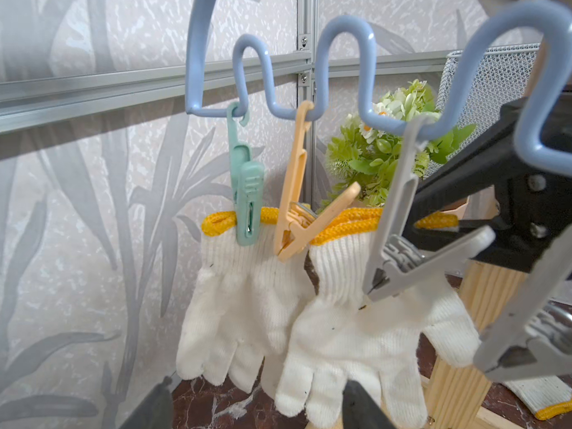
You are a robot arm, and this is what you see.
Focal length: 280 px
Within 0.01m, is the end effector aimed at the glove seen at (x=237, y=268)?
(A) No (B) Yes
A
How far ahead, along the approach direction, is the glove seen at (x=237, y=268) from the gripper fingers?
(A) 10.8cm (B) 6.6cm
A
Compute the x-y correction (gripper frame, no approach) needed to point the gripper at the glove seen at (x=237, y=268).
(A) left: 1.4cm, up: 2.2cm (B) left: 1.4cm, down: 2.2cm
B
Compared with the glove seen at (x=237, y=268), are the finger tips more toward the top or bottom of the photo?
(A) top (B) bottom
B
